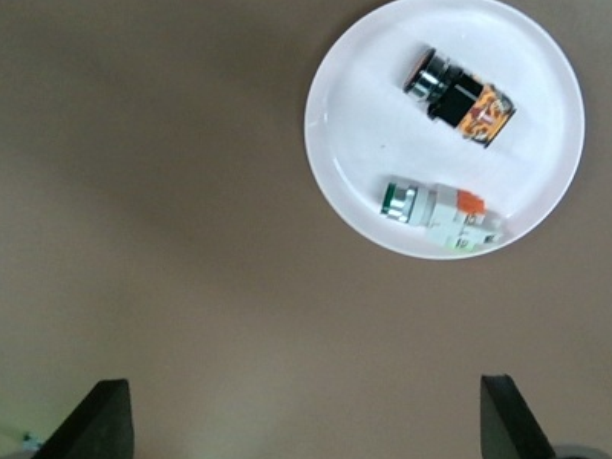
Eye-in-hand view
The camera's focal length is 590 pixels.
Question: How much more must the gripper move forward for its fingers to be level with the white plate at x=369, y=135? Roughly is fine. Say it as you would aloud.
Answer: twenty-six centimetres

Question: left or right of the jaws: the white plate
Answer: right

